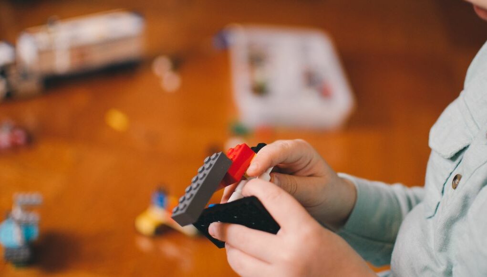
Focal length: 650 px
I need the width of the black lego plate located at [238, 216]. In mm, please. Roughly is fine.
About 26 mm.
Give me the longest visible dimension of the gray lego brick located at [202, 189]. In mm, please. Roughly is fine.
About 45 mm.
From the gray lego brick located at [202, 189], how far is the black lego plate located at [238, 216]? In mm, please. Roughly is fine.
About 25 mm.
How wide is the gray lego brick located at [202, 189] from the gripper's point of view? In mm, please. Roughly is fine.
About 13 mm.
How wide should I open the fingers to get around the red lego brick located at [238, 163]? In mm, please. Roughly is fine.
About 14 mm.
